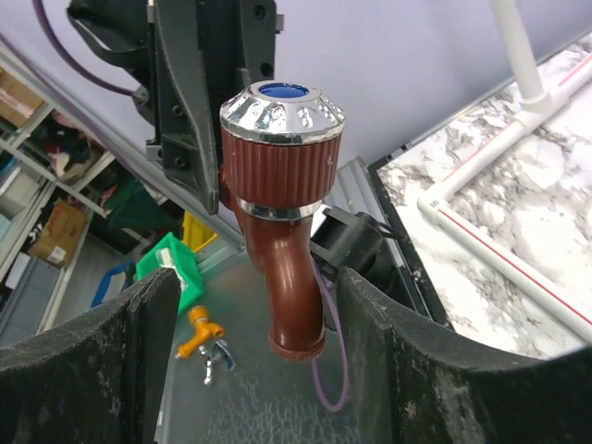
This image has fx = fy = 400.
Nearer to camera: the spot at pixel x=493, y=33, or the spot at pixel x=381, y=277?
Answer:
the spot at pixel x=381, y=277
Which sits further from the lens, the spot at pixel x=476, y=158 or the spot at pixel x=98, y=275?
Answer:
the spot at pixel x=98, y=275
Depth comparison between the spot at pixel x=508, y=91 and the spot at pixel x=6, y=83: which is farther?
Answer:
the spot at pixel x=6, y=83
what is distance of the spot at pixel x=268, y=423 to the camera
Answer:
approximately 0.556 metres
Taking depth into account, what's the distance between the spot at pixel x=508, y=91 and the spot at pixel x=381, y=277?
Answer:
approximately 0.375 metres
